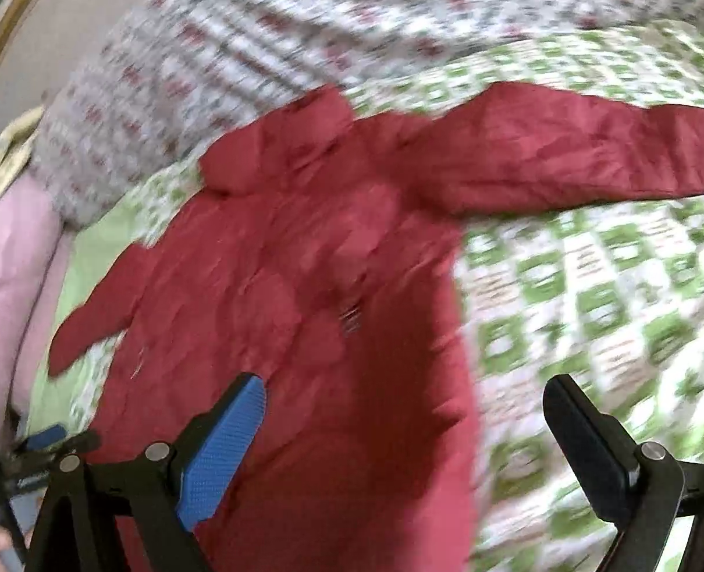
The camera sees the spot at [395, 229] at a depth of 336 millimeters.
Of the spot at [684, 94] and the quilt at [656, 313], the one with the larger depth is the spot at [684, 94].
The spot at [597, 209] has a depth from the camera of 271 millimeters.
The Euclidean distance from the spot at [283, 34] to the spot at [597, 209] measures 511 millimeters.
